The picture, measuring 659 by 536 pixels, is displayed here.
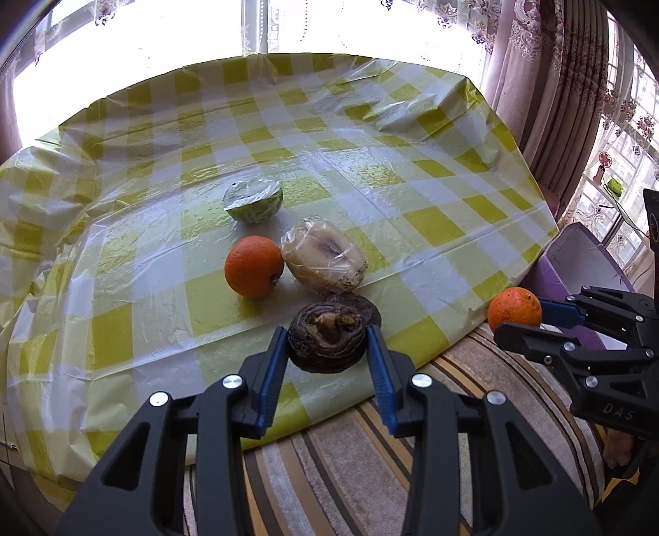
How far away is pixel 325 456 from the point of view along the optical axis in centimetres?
11.5

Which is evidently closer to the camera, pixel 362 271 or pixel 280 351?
pixel 280 351

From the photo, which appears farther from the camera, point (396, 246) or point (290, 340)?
point (396, 246)

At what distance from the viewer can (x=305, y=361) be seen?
0.110 metres

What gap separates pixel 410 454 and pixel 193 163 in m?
0.442

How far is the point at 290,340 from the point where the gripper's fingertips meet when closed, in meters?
0.024

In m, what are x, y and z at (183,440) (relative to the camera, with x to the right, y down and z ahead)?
(-0.049, 0.058, 0.061)

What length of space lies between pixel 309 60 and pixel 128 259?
59.5 centimetres

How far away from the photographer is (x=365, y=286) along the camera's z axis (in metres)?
0.200

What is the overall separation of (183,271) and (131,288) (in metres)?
0.058

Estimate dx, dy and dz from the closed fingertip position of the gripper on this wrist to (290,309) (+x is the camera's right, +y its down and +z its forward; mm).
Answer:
(-28, -6, 52)

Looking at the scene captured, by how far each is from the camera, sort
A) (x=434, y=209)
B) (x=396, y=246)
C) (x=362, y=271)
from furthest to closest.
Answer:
(x=434, y=209), (x=396, y=246), (x=362, y=271)

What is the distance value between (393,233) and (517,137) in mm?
1126

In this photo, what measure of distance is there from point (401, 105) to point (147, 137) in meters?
0.519

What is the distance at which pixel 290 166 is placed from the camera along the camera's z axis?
0.323 meters

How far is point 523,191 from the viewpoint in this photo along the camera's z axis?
1.152 feet

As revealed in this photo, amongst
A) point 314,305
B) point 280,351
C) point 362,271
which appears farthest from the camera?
point 362,271

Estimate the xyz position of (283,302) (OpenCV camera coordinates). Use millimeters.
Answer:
(-33, 23, 186)

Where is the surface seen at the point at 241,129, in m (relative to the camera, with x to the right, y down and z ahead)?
(-0.168, -0.273, 0.416)

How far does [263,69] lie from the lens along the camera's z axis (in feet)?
1.434

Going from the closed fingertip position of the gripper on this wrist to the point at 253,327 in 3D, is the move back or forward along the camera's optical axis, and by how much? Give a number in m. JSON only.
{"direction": "forward", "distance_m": 0.041}

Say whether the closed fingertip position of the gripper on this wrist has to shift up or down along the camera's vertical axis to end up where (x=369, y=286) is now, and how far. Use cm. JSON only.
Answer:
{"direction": "up", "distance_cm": 2.2}

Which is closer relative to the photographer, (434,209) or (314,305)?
(314,305)

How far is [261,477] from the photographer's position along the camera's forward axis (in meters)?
0.105

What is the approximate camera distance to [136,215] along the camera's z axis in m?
0.251

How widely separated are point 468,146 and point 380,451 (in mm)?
503

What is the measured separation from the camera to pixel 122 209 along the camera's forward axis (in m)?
0.258
